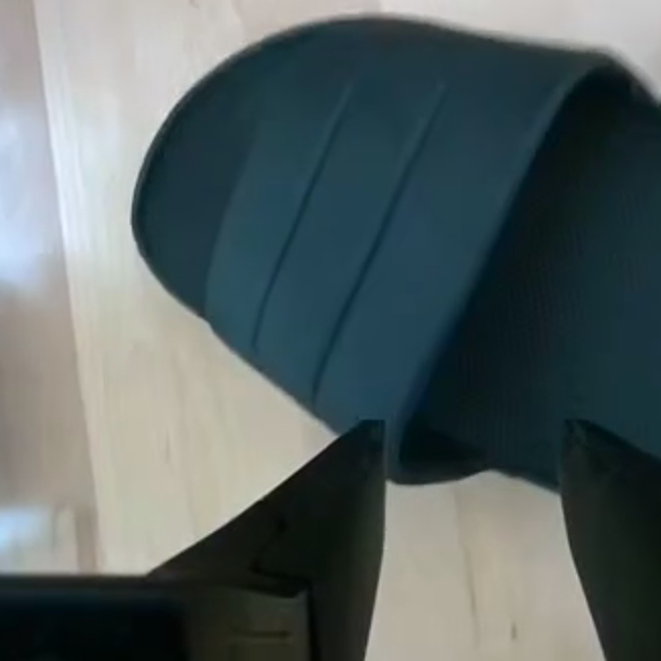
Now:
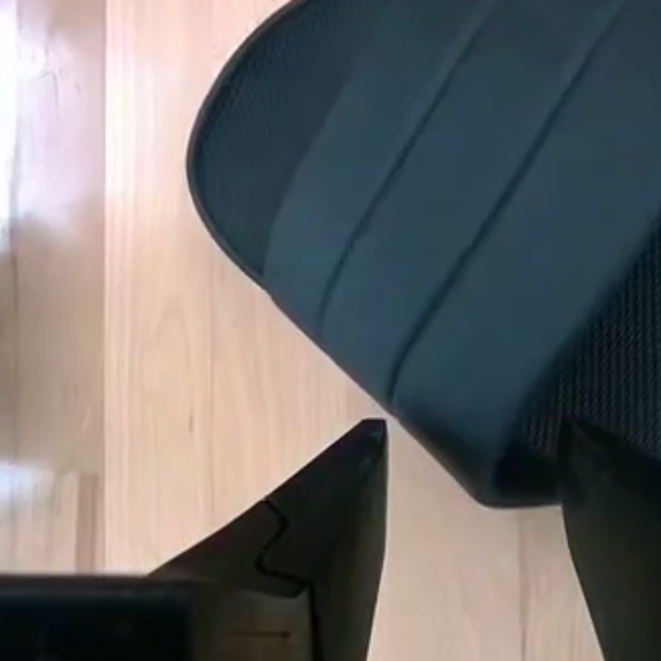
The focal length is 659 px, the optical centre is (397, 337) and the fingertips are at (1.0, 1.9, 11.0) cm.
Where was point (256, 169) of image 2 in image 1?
[190, 222]
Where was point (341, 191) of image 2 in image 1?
[260, 237]
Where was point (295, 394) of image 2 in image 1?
[252, 416]
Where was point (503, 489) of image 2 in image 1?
[413, 467]
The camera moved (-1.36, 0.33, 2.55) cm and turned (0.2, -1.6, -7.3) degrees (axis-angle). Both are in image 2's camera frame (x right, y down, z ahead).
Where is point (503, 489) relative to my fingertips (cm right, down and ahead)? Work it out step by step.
Match in image 1: (413, 467)
Lens distortion: small
Without the rotation = (413, 467) rotated by (-0.2, 1.6, 7.3) degrees = (415, 472)
Shift in x = 415 − 503 = -88 px
Pixels from centre = 415 − 397 = 18 px
Depth = (focal length × move right − pixels from centre × move ahead) ÷ shift = (659 × (-1.36) − 18 × 2.55) ÷ (-88) = (-896.24 − 45.9) ÷ (-88) = -942.14 ÷ (-88) = 10.7 cm
Right of the camera = (x − centre x) × depth ÷ focal length = (503 − 397) × 10.7 ÷ 659 = 1.7 cm
Down from the camera = (y − centre y) × depth ÷ focal length = (489 − 337) × 10.7 ÷ 659 = 2.5 cm
From the fingertips = (right, down, depth) − fingertips = (1.7, 2.5, 10.7) − (1.0, 1.9, 11.0) = (0.7, 0.6, -0.3) cm
Between the fingers? yes
